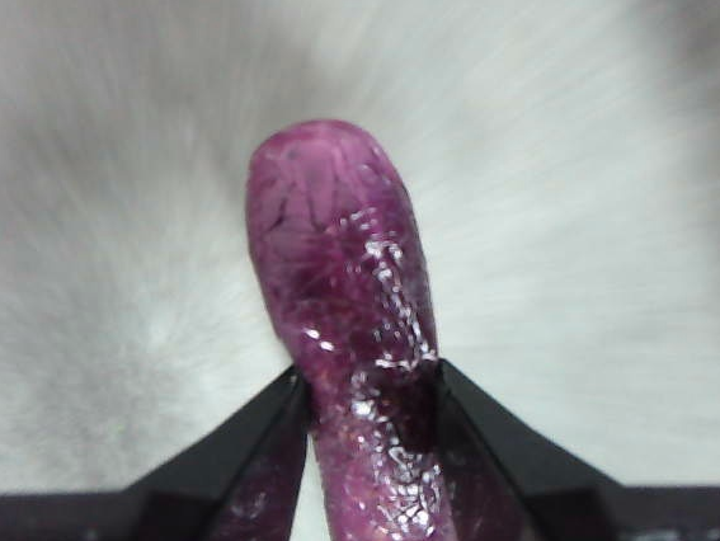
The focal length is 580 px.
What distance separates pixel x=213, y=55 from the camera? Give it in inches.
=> It's 7.8 inches away.
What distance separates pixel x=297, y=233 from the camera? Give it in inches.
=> It's 4.3 inches away.
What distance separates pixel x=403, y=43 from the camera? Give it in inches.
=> It's 8.1 inches away.
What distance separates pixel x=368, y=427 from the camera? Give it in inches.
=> It's 4.6 inches away.
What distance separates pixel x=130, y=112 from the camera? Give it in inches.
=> It's 7.7 inches away.
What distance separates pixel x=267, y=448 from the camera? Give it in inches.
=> It's 3.7 inches away.
